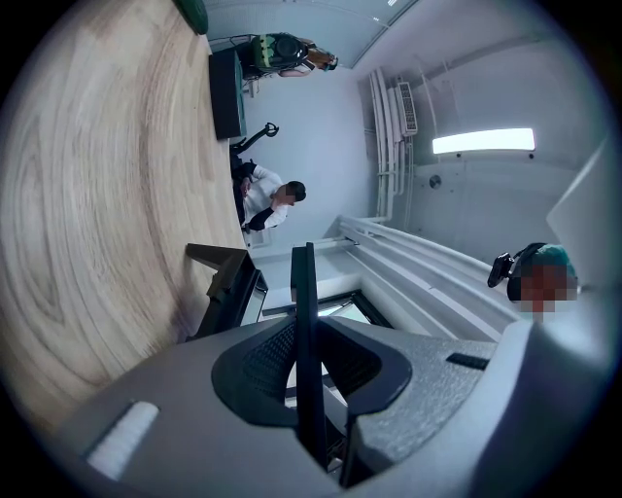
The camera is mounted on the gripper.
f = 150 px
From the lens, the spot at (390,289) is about 1.343 metres away.
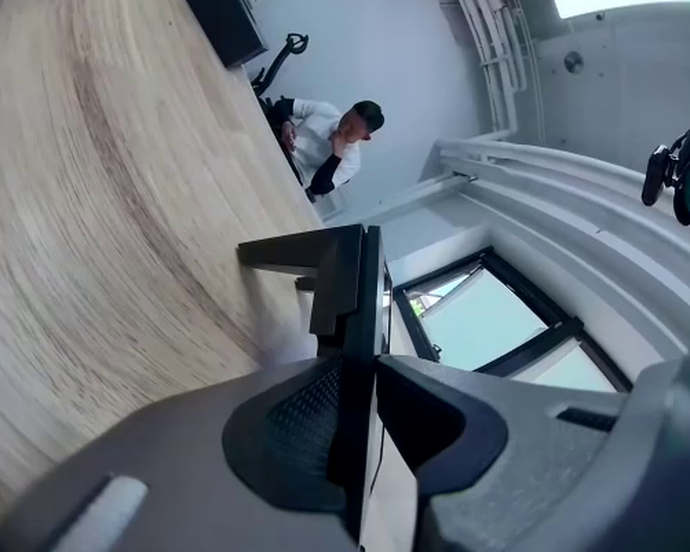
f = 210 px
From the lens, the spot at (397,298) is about 1.620 metres away.
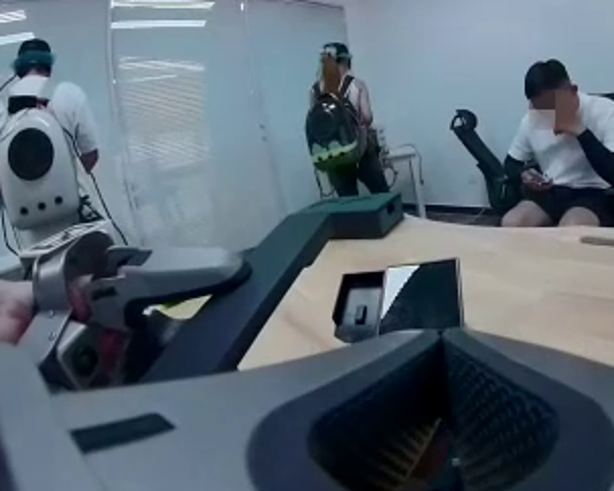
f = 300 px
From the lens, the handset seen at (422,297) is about 0.242 metres away.
